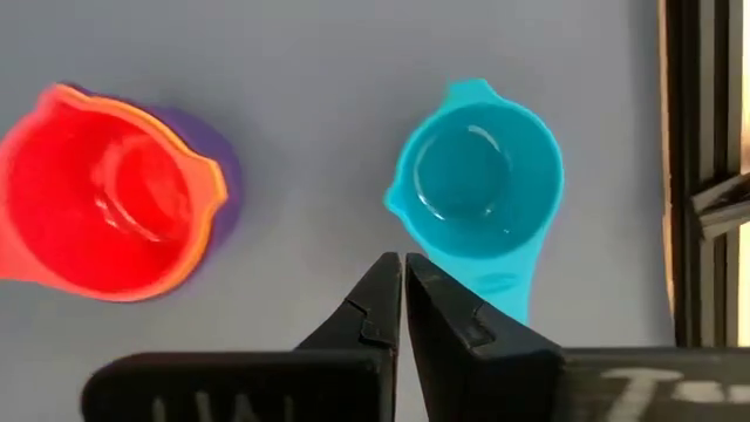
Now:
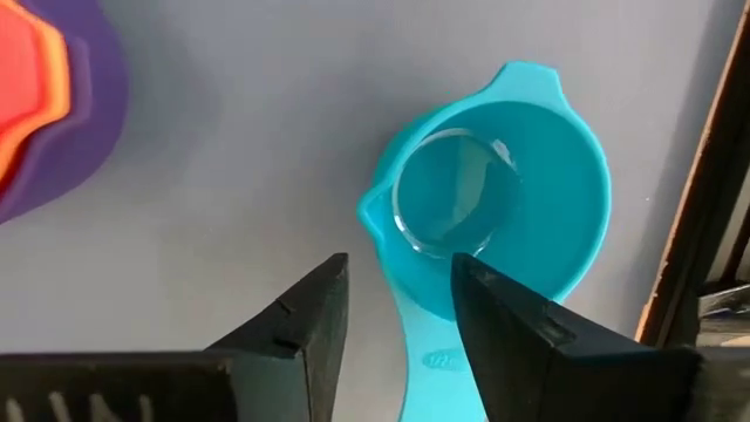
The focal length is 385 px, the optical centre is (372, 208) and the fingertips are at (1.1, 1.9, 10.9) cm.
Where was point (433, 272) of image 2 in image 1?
[451, 229]
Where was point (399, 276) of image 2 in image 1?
[424, 237]
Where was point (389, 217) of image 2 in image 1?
[413, 199]
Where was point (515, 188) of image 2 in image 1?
[505, 156]
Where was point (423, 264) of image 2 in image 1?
[443, 225]
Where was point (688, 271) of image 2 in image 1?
[683, 178]
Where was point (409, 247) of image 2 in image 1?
[431, 216]
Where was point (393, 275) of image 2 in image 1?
[420, 238]
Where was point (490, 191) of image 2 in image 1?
[490, 162]
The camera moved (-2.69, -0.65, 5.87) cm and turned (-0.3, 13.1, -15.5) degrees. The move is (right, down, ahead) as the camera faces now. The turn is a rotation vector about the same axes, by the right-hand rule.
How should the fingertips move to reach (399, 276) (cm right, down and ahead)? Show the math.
Same point in image 1: (424, 237)
Lens distortion: small
With the camera's turn undone = (424, 237) rotated by (0.3, -13.1, 15.5) degrees = (327, 236)
Disparity in x = 327 - 399 = -72 px
Pixels from centre = 327 - 372 = -45 px
Depth = (focal length · move right - pixels from centre · move ahead) / disparity = (385 · (-2.69) - (-45) · 5.87) / (-72) = (-1035.65 - (-264.15)) / (-72) = -771.5 / (-72) = 10.7 cm
Right of the camera = (x - centre x) · depth / focal length = (399 - 372) · 10.7 / 385 = 0.8 cm
Down from the camera = (y - centre y) · depth / focal length = (276 - 208) · 10.7 / 385 = 1.9 cm
From the fingertips = (right, down, depth) - fingertips = (0.8, 1.9, 10.7) - (1.1, 1.9, 10.9) = (-0.3, 0.0, -0.2) cm
Would closing now pinch that exact spot? yes
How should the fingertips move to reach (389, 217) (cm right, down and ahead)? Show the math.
Same point in image 1: (413, 199)
Lens distortion: small
With the camera's turn undone = (413, 199) rotated by (0.3, -13.1, 15.5) degrees = (327, 196)
Disparity in x = 327 - 389 = -62 px
Pixels from centre = 327 - 372 = -45 px
Depth = (focal length · move right - pixels from centre · move ahead) / disparity = (385 · (-2.69) - (-45) · 5.87) / (-62) = (-1035.65 - (-264.15)) / (-62) = -771.5 / (-62) = 12.4 cm
Right of the camera = (x - centre x) · depth / focal length = (389 - 372) · 12.4 / 385 = 0.5 cm
Down from the camera = (y - centre y) · depth / focal length = (217 - 208) · 12.4 / 385 = 0.3 cm
From the fingertips = (right, down, depth) - fingertips = (0.5, 0.3, 12.4) - (1.1, 1.9, 10.9) = (-0.6, -1.6, 1.5) cm
Would closing now pinch that exact spot? no
